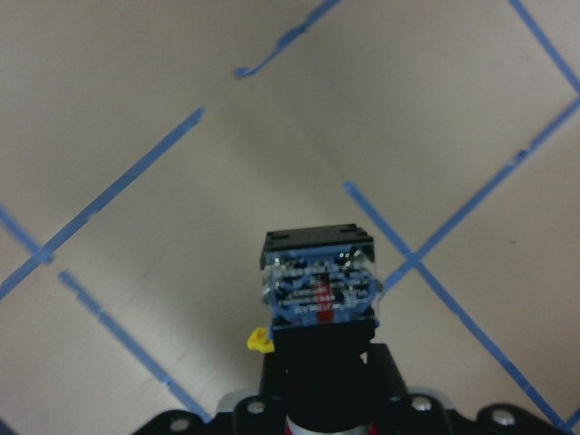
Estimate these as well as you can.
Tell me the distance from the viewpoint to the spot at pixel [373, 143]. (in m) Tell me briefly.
It's roughly 0.405 metres from the lens.

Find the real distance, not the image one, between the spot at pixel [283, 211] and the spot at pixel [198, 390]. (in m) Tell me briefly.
Looks like 0.182 metres.

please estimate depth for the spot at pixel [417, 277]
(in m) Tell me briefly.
0.412 metres or so.

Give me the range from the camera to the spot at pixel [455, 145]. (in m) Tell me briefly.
Looks like 0.416 metres.

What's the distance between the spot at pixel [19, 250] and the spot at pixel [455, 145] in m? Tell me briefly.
About 0.415 metres apart.

